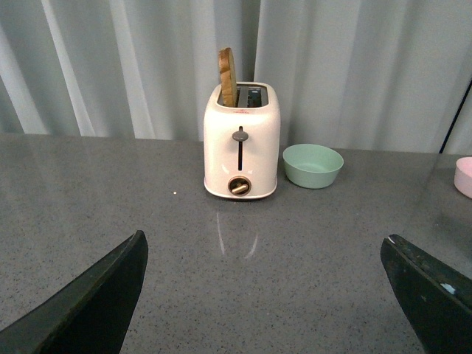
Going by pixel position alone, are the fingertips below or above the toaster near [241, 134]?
Below
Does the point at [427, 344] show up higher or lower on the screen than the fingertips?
Lower
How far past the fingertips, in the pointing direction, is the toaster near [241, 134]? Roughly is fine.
About 34 cm
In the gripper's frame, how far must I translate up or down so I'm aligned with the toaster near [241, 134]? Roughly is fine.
9 cm down
